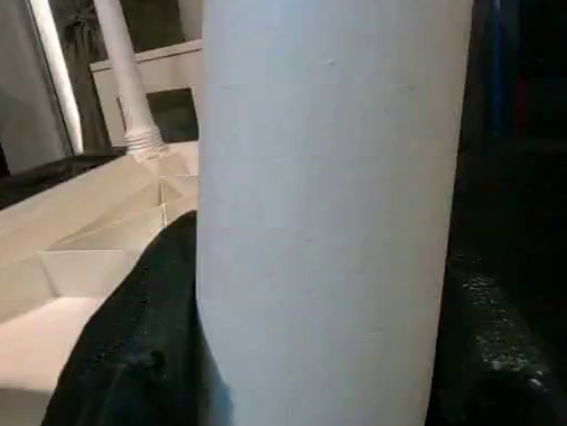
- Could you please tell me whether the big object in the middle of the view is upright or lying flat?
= It is standing roughly upright.
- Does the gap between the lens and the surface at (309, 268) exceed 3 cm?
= Yep
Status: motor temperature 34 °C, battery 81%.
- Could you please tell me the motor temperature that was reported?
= 34 °C
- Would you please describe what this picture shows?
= A large, smooth white cylinder fills the middle of the view between dark shapes, with a pale ribbed structure and a thinner white post behind it on the left.
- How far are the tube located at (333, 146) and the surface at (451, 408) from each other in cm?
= 4.7
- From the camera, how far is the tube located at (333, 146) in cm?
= 5.9
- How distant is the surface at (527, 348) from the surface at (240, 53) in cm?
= 6.0
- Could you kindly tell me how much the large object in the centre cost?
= Sorry, the photo can't tell me that.
